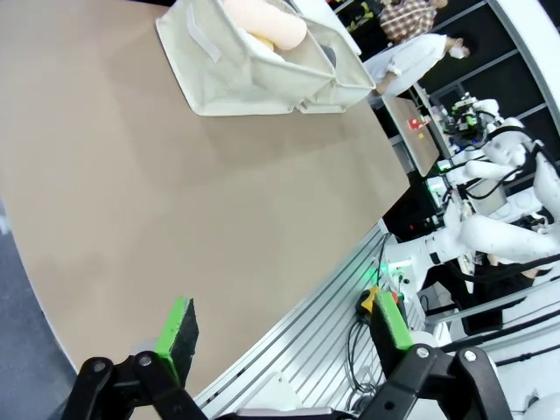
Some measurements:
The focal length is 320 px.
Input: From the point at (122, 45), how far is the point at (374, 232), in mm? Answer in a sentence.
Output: The point at (122, 45) and the point at (374, 232) are 976mm apart.
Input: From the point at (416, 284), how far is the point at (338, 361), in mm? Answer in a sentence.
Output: The point at (416, 284) and the point at (338, 361) are 482mm apart.
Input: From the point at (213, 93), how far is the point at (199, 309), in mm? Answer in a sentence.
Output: The point at (213, 93) and the point at (199, 309) are 304mm apart.
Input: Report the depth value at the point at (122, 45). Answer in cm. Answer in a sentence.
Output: From the lens, the point at (122, 45) is about 39.1cm away.
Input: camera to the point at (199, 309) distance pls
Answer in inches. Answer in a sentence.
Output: Looking through the camera, the point at (199, 309) is about 13.8in away.
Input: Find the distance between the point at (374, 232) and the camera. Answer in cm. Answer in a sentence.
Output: Seen from the camera, the point at (374, 232) lies at a depth of 110.7cm.
